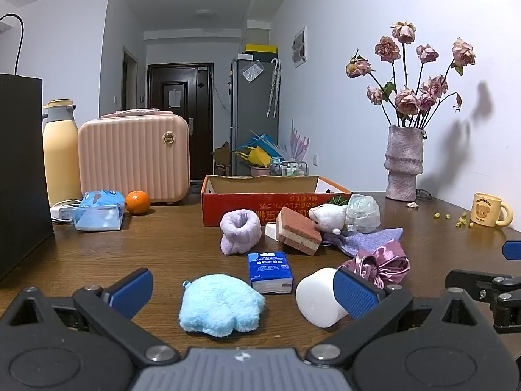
Of the fluffy blue plush at (219, 304) and the pink ribbed case at (139, 152), which has the smaller depth? -> The fluffy blue plush
Please report the distance between the lens and the black paper bag at (19, 220). A rough figure will do. -> 38 centimeters
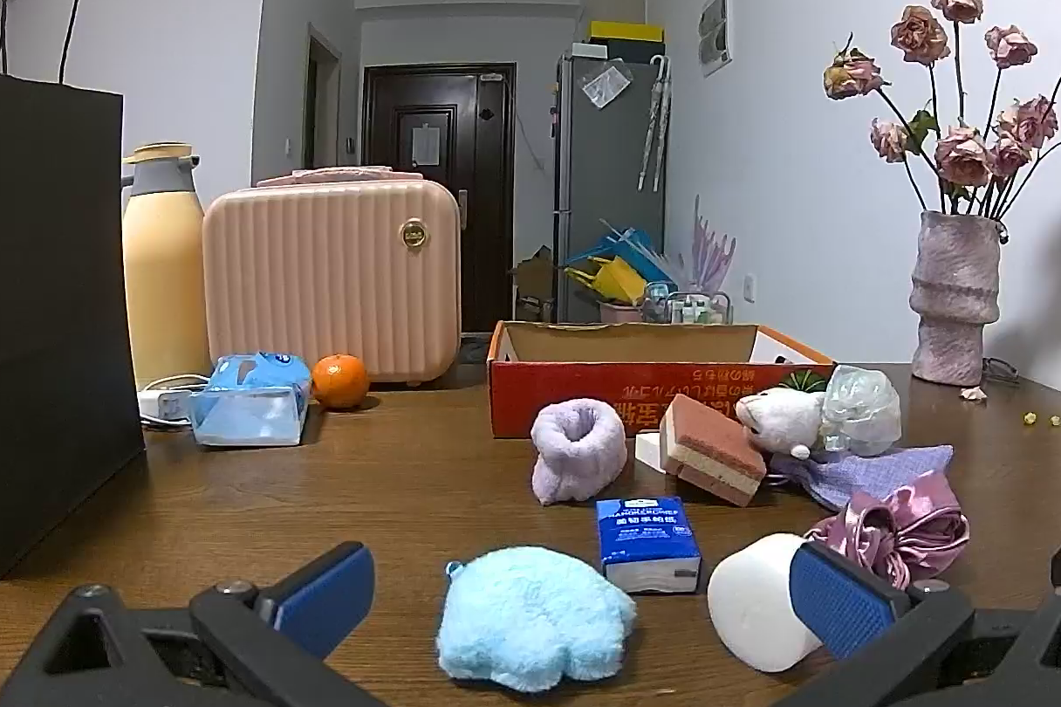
Of the fluffy blue plush at (531, 618) and the pink ribbed case at (313, 271), which has the smaller depth? -> The fluffy blue plush
Please report the distance between the lens and the black paper bag at (51, 298). A rough figure will do. -> 36 centimeters
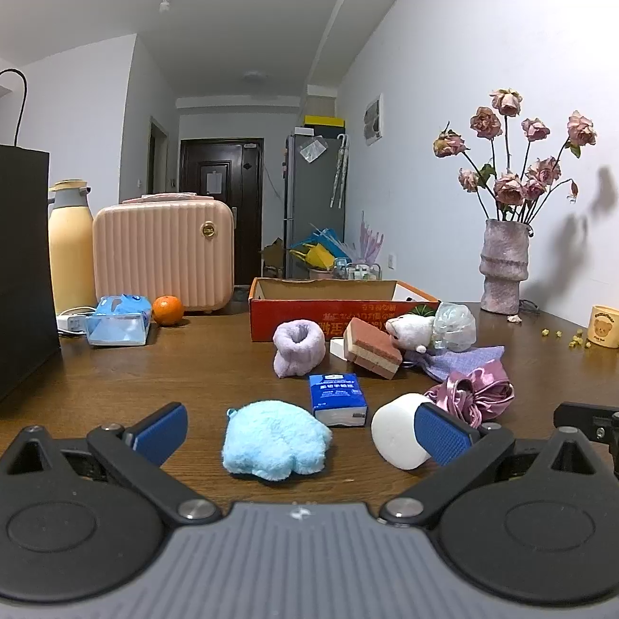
Of the fluffy blue plush at (273, 439) and the mug at (604, 321), which has the smaller depth? -> The fluffy blue plush
Please report the distance between the lens and the orange at (167, 308). A rough figure will do. -> 64 centimeters
